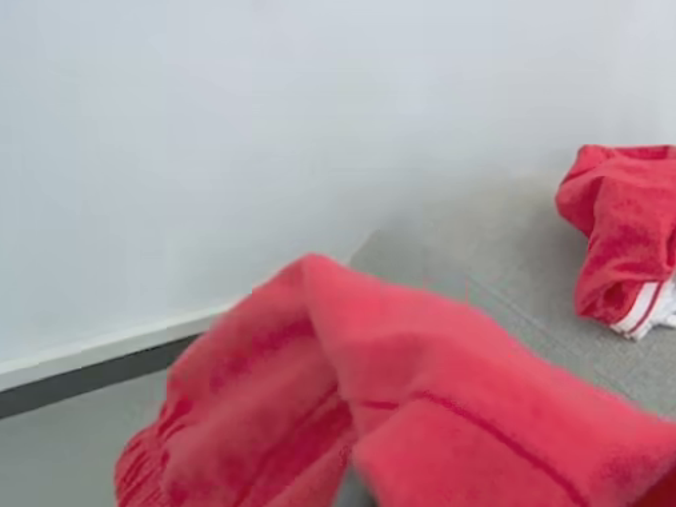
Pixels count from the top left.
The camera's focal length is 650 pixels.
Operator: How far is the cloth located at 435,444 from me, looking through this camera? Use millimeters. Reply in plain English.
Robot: It's 72 mm away.
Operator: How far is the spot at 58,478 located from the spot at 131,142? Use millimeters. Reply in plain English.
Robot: About 327 mm, straight-line.
